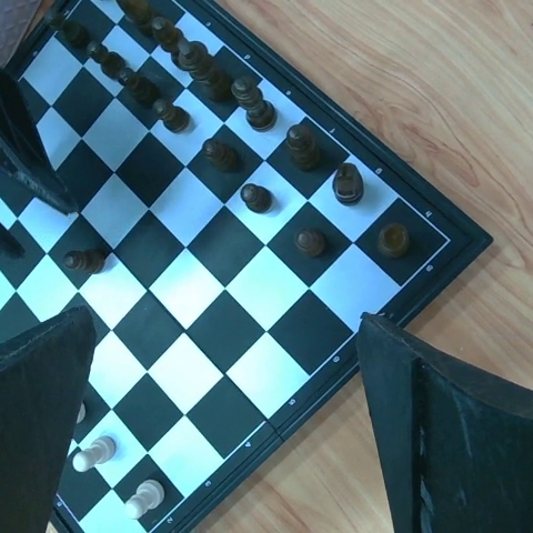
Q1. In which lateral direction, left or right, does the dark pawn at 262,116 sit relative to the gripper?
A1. For the dark pawn at 262,116, it's right.

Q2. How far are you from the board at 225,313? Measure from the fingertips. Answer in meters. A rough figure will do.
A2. My estimate: 0.14 meters.

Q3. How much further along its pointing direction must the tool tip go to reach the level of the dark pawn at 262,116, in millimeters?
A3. Roughly 152 millimeters ahead of the tips.

